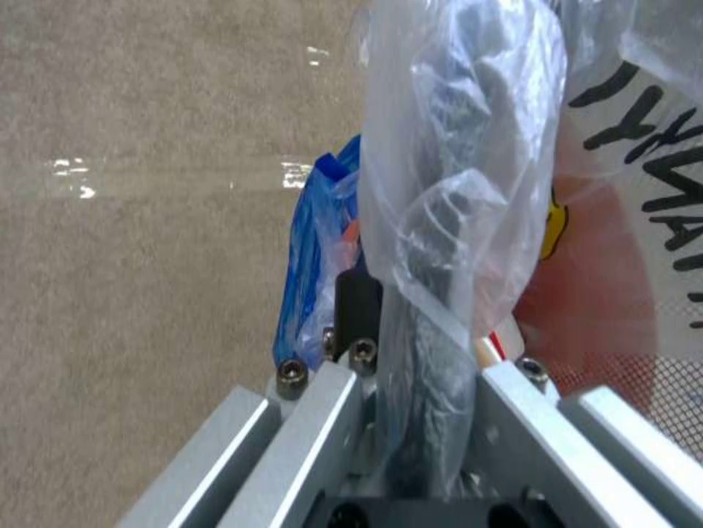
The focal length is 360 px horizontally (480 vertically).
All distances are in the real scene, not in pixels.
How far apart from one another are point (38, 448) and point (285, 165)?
14.04 inches

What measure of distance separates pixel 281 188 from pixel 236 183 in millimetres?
59

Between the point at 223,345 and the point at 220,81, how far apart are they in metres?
0.297

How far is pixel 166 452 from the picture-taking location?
36.3cm

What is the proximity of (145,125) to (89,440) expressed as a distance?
0.291 meters

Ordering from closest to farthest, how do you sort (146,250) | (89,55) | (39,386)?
(39,386) → (146,250) → (89,55)

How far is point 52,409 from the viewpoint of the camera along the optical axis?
34.4 centimetres

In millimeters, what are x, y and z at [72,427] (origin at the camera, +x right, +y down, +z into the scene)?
(-271, 120, 344)

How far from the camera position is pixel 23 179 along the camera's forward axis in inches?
15.74

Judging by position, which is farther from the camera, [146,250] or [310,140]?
[310,140]

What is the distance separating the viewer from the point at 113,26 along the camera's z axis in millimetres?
510

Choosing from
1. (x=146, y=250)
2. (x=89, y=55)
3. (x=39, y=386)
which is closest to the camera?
(x=39, y=386)

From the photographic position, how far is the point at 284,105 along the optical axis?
0.548 meters

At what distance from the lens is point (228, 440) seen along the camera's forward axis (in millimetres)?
74

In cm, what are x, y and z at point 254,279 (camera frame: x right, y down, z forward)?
(-12.0, 1.5, 44.5)

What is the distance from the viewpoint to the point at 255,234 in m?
0.464

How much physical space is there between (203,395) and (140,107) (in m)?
0.300

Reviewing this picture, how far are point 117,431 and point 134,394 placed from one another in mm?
29

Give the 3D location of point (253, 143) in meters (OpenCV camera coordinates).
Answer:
(-0.138, -0.127, 0.506)

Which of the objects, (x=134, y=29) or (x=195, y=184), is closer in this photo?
(x=195, y=184)

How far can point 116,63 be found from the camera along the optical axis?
0.484m

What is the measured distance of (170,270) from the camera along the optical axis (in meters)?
0.417

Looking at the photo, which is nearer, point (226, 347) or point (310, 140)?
point (226, 347)
